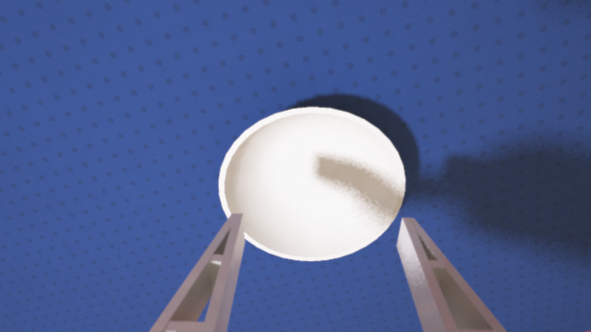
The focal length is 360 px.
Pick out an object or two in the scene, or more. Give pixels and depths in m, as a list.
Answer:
- bowl (312,183): 0.232 m

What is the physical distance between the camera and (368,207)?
22.8cm

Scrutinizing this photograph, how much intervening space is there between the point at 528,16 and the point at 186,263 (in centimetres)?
26.6

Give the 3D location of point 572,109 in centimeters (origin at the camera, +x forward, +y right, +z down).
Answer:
(20.9, 15.9, -3.2)

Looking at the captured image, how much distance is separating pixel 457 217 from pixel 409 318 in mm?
110

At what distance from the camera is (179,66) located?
0.199m

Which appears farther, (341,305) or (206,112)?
(341,305)

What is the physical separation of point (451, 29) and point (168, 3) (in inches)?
5.66

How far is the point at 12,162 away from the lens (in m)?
0.231

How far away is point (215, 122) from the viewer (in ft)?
0.706

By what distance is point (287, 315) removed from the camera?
30.6cm

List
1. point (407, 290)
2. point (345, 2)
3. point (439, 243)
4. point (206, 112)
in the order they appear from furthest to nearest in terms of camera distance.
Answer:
point (407, 290), point (439, 243), point (206, 112), point (345, 2)

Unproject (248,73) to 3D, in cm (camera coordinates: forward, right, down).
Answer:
(20.0, -2.6, -5.1)

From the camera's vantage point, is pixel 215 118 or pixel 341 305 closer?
pixel 215 118

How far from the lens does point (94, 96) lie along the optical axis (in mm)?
208

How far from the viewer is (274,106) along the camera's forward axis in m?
0.210

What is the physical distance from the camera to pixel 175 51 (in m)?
0.194

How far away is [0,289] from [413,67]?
0.350m
